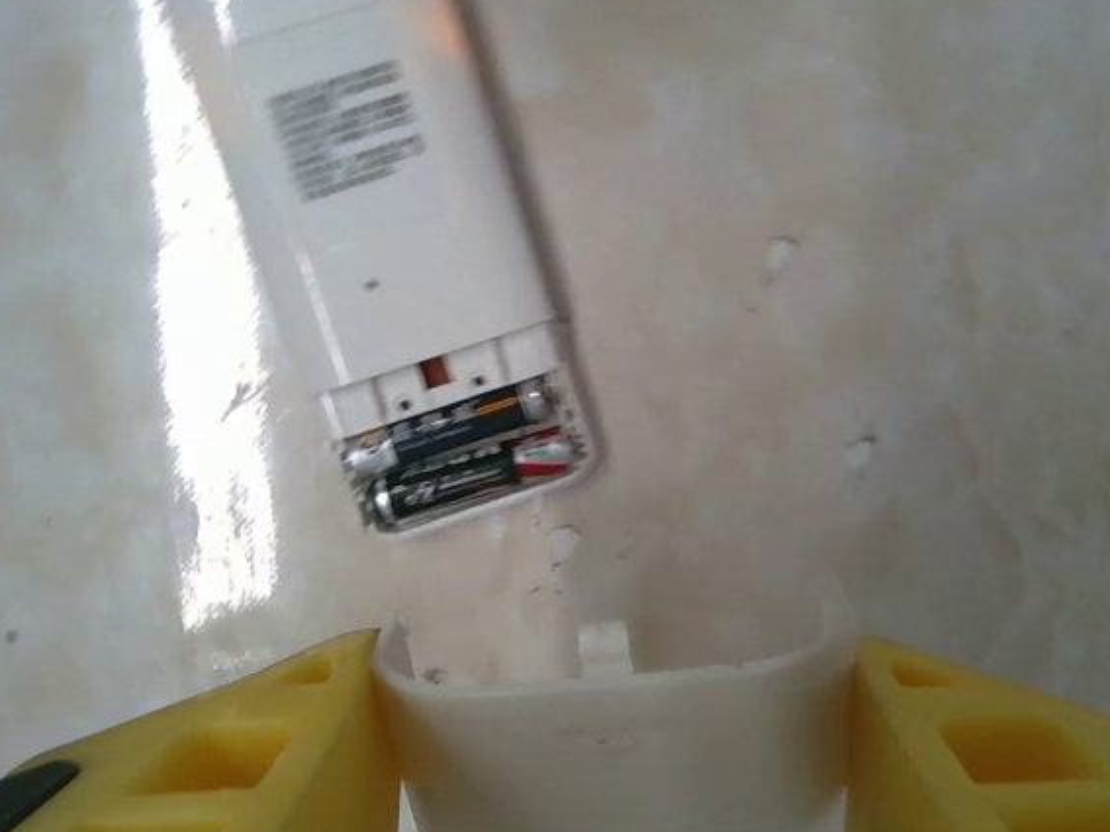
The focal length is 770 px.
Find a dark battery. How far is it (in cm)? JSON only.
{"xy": [502, 412], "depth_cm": 16.0}
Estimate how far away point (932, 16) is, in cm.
17.7
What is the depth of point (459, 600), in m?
0.176
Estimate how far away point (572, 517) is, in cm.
17.7
